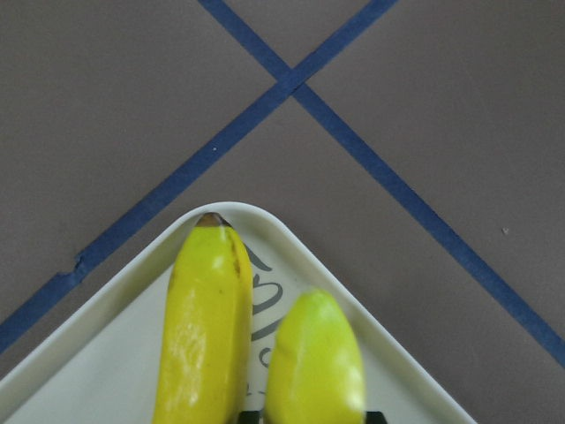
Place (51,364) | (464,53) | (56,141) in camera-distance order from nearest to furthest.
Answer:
(51,364) → (56,141) → (464,53)

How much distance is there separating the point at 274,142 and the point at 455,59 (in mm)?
106

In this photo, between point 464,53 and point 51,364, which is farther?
point 464,53

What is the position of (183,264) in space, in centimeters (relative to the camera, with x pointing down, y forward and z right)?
(1.9, 15.7, -3.8)

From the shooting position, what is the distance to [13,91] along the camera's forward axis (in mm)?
196

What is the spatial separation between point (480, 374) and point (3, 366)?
212 millimetres

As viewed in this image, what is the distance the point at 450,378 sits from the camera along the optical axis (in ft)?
0.615

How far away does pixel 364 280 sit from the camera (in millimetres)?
192

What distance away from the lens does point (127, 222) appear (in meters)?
0.189

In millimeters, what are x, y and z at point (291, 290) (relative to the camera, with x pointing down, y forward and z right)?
(35, 187, 4)

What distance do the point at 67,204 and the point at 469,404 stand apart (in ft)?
0.672

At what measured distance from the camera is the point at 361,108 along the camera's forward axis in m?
0.207

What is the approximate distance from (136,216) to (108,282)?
0.033m

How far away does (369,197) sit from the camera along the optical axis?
199mm

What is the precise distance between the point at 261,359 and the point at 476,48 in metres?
0.192

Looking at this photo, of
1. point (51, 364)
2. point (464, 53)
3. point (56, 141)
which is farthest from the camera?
point (464, 53)

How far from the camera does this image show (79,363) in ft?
0.576

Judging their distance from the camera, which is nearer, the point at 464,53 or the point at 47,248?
the point at 47,248

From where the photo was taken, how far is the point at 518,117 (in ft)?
0.696

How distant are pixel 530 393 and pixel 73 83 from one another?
26.1 cm

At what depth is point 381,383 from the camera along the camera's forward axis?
18.3cm

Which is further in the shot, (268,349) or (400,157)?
(400,157)

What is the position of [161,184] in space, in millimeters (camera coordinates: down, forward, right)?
(-14, 193, -57)
